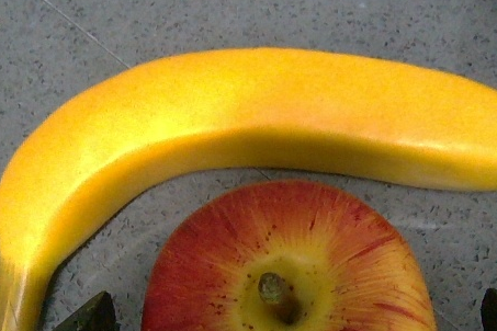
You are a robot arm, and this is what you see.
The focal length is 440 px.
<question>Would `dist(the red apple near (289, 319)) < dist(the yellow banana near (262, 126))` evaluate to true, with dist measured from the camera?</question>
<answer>yes</answer>
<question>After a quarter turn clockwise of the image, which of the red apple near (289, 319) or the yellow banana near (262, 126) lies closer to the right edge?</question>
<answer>the yellow banana</answer>
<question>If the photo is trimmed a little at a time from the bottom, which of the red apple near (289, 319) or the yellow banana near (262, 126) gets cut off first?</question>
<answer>the red apple</answer>
